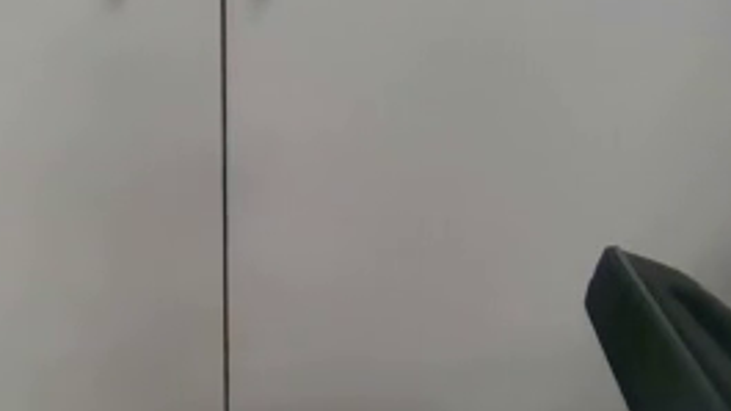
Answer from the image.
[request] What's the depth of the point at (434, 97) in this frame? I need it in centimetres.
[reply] Roughly 56.4 centimetres.
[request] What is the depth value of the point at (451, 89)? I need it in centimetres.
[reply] Roughly 56.4 centimetres.
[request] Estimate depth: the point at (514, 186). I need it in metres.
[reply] Roughly 0.615 metres.
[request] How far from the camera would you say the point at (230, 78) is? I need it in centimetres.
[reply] Roughly 53.0 centimetres.
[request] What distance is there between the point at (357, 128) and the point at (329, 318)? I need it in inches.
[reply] Roughly 6.4 inches.
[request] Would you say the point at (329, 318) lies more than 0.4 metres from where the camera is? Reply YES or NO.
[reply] YES.
